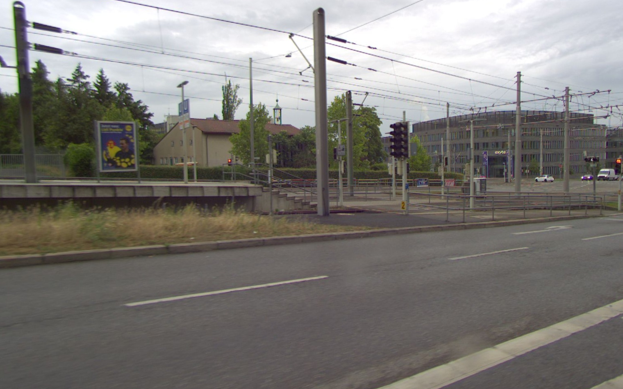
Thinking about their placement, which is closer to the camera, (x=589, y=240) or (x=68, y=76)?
(x=589, y=240)

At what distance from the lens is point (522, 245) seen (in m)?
9.56

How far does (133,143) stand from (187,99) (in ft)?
8.78

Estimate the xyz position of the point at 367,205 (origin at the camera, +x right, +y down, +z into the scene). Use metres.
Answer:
(2.57, 0.49, 18.66)

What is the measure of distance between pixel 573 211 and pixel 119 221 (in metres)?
19.4

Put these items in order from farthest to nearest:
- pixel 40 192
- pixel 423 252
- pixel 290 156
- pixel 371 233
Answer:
pixel 290 156, pixel 40 192, pixel 371 233, pixel 423 252

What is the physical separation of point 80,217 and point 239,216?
3.52m

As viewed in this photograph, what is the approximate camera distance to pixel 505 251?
8.82 meters

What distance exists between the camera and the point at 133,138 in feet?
52.6

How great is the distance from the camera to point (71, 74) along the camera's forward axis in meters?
54.7

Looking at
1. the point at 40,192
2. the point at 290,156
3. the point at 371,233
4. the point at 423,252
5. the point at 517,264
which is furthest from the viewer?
the point at 290,156

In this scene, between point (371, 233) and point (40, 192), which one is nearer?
point (371, 233)

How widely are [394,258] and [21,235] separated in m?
7.13

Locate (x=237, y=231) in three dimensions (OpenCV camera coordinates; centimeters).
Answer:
(-176, 86, 972)

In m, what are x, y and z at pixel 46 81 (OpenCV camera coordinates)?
(-34.11, -14.01, 52.34)

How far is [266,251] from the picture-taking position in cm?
839

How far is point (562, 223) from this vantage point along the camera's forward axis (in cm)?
1480

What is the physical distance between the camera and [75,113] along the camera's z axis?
133 ft

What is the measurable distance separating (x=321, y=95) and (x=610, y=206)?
20472mm

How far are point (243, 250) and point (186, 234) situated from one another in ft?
4.63

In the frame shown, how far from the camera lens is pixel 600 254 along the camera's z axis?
8.48 m

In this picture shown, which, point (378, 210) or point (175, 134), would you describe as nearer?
point (378, 210)

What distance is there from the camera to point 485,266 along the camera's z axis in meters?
7.23
